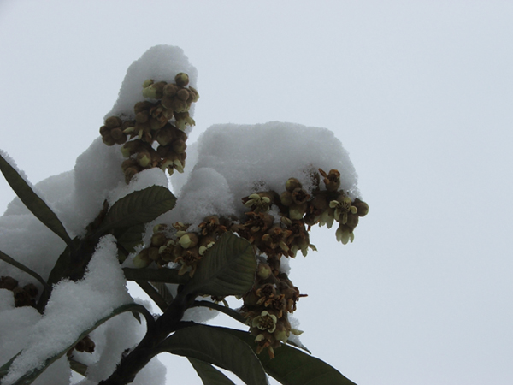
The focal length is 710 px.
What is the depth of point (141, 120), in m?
0.432
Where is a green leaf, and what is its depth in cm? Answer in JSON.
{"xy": [138, 208], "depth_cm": 41.1}
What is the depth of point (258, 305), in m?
0.368
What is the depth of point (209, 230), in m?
0.386
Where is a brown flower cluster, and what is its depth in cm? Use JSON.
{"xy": [266, 244], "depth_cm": 38.2}
